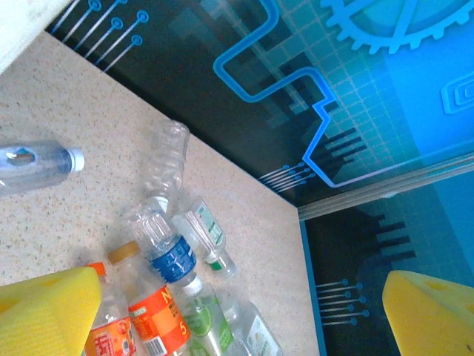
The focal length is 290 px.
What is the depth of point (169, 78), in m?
0.540
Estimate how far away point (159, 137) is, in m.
0.491
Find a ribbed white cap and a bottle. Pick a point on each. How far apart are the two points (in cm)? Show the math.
Ribbed white cap: at (76, 155), depth: about 36.0 cm
Bottle: at (37, 165), depth: about 31.9 cm
Offset in the image plane: about 2.6 cm
Depth offset = 36.0 - 31.9 = 4.1 cm
Distance = sqrt(offset in the image plane^2 + depth offset^2) = sqrt(2.6^2 + 4.1^2) = 4.9 cm
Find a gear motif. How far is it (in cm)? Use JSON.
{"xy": [378, 24], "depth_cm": 46.7}
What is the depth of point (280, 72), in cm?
54.0
